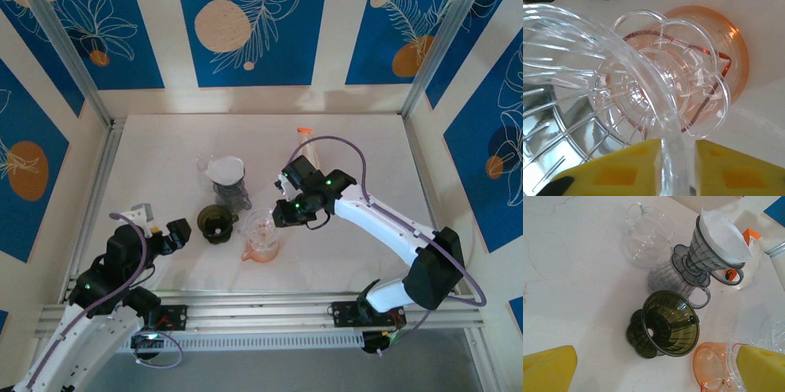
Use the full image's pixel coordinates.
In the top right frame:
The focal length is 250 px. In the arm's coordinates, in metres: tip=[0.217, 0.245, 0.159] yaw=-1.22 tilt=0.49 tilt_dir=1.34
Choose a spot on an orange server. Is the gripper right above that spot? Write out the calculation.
Orange server: pixel (727, 53)
Going straight down, the gripper lands at: (743, 70)
Offset right in the image ≈ -0.016 m
Offset up in the image ≈ 0.014 m
Image right, in the arm's axes = (cos(yaw), sin(yaw)) = (cos(-1.22), sin(-1.22)) = (0.344, -0.939)
Image up, in the arm's axes = (-sin(yaw), cos(yaw)) = (0.939, 0.344)
Move = offset right × image right + offset up × image up = -0.016 × (0.344, -0.939) + 0.014 × (0.939, 0.344) = (0.008, 0.020) m
New position = tip + move = (0.217, 0.245) + (0.008, 0.020) = (0.225, 0.265) m
Distance to move = √(0.008² + 0.020²) = 0.022 m
Lined up (within 0.02 m)? 0.022 ≥ 0.02, so no
